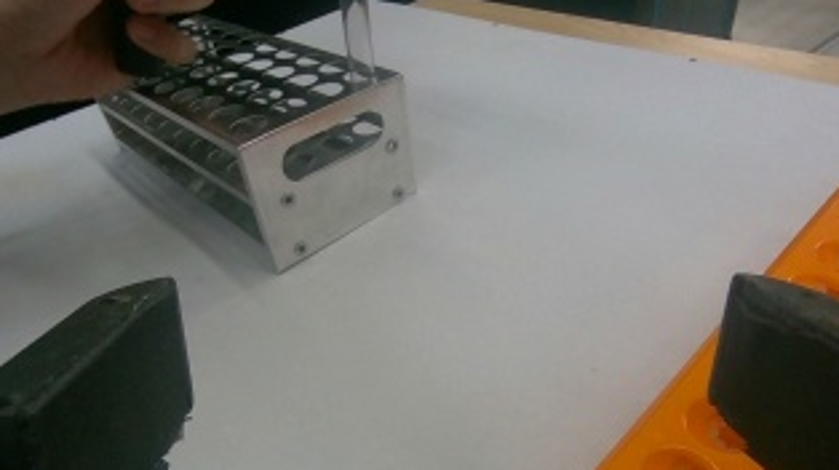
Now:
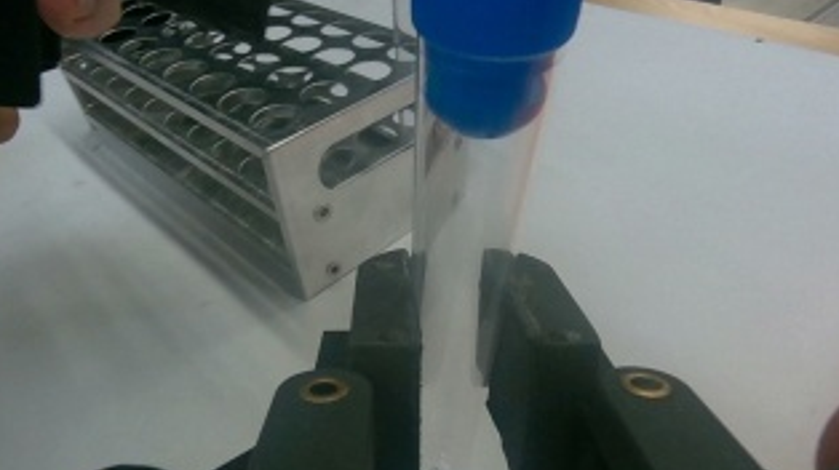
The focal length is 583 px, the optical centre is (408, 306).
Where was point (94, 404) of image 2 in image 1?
hidden
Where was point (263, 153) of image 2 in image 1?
[236, 151]
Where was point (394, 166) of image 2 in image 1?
[349, 165]
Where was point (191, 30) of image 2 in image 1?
[197, 65]
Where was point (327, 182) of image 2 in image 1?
[290, 176]
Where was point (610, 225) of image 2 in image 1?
[534, 211]
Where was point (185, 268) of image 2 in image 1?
[187, 253]
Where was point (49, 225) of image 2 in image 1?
[82, 225]
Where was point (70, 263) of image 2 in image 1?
[97, 252]
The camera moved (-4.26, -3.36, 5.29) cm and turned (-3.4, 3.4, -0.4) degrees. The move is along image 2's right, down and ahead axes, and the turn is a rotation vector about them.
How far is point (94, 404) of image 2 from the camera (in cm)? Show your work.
In image 1: hidden, so can't triangulate
Estimated depth ≈ 22.4 cm
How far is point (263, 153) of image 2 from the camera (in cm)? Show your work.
In image 1: (236, 151)
Lens distortion: small
With the camera's turn undone = (236, 151) rotated by (3.4, -3.4, 0.4) degrees = (195, 108)
Disparity in x = 195 - 263 = -68 px
Pixels from centre = 195 - 408 = -213 px
Depth = (focal length * move right - pixels from centre * move ahead) / disparity = (583 * (-4.26) - (-213) * 5.29) / (-68) = (-2483.58 - (-1126.77)) / (-68) = -1356.81 / (-68) = 20.0 cm
